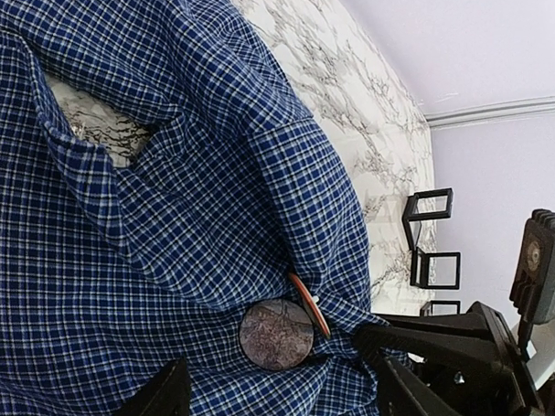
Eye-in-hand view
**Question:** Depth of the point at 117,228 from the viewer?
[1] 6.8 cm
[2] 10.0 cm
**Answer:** [2] 10.0 cm

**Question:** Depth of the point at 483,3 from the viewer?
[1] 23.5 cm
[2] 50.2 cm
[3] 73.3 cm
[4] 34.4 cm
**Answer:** [4] 34.4 cm

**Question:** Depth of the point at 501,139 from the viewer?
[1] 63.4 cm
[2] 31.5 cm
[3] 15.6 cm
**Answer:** [1] 63.4 cm

